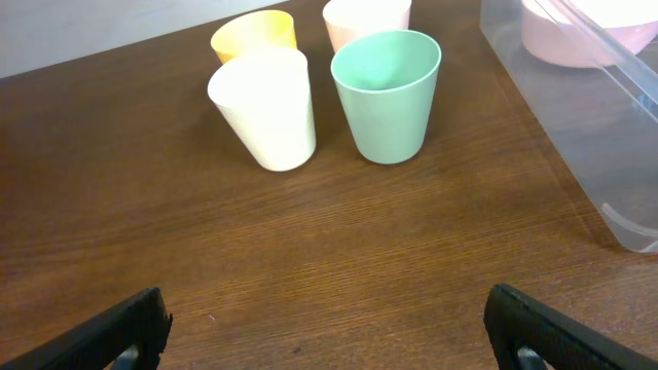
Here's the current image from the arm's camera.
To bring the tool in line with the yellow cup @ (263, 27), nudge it left.
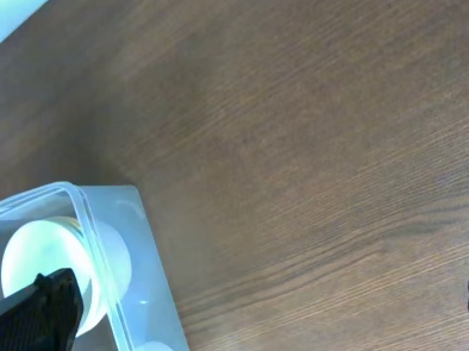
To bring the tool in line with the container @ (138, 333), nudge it left.
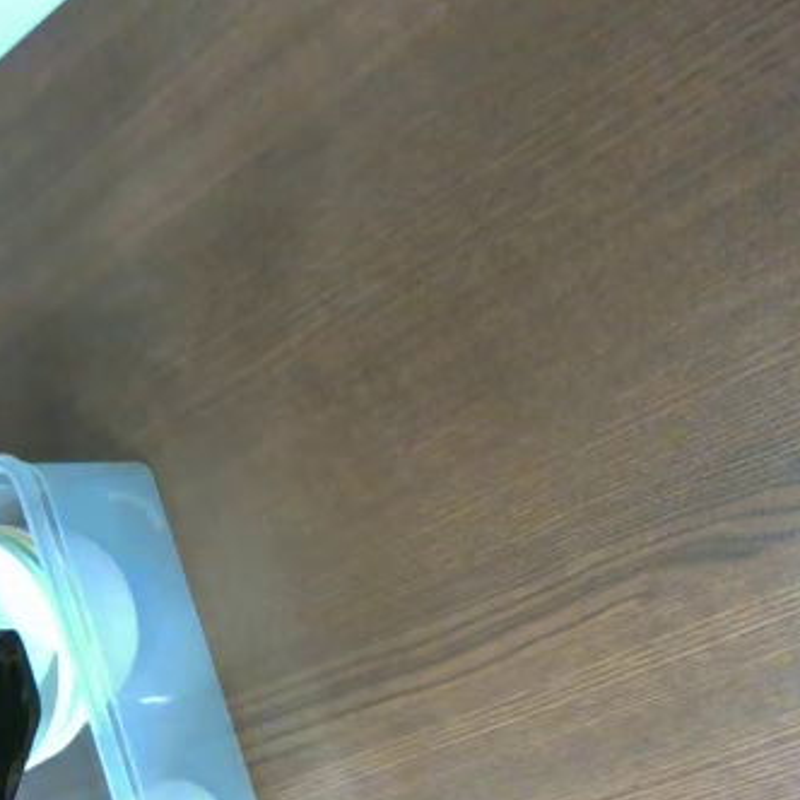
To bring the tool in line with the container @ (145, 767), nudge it left.
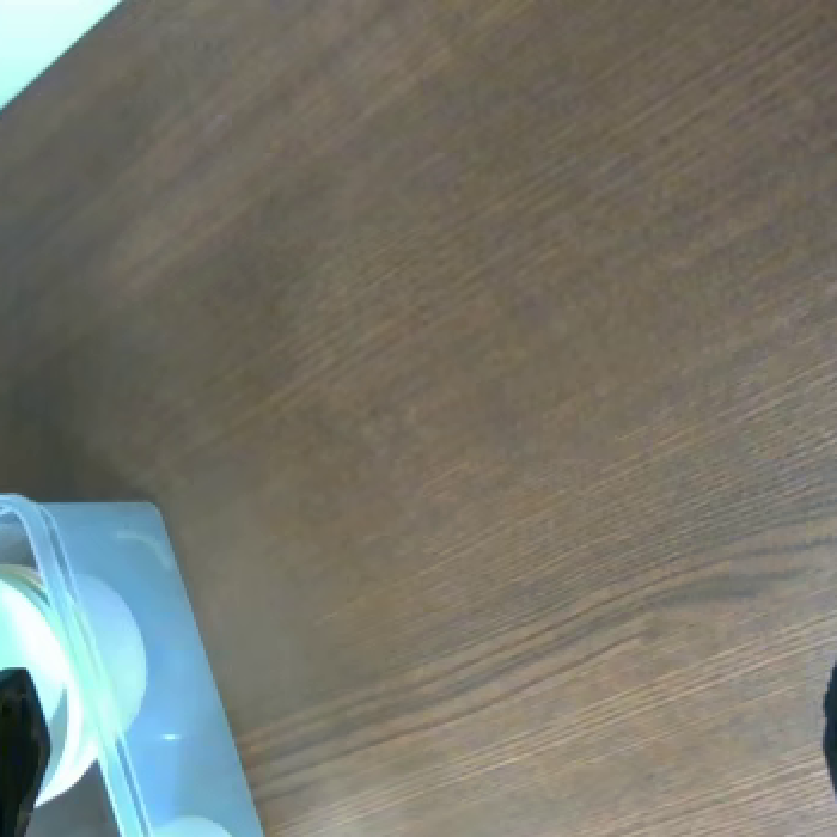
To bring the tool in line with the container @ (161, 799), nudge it left.
